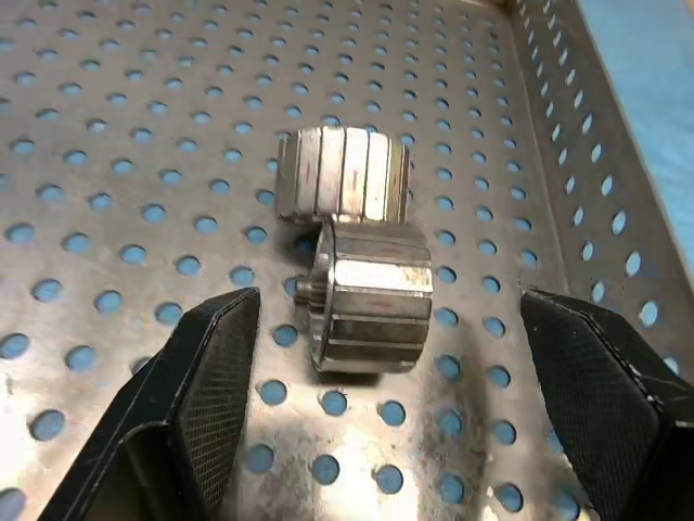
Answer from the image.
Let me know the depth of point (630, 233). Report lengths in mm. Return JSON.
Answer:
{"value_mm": 121}
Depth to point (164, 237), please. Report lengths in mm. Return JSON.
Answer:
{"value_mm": 125}
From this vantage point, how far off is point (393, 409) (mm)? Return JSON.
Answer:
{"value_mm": 108}
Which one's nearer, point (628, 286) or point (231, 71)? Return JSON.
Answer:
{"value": "point (628, 286)"}
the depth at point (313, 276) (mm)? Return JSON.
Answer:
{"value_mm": 105}
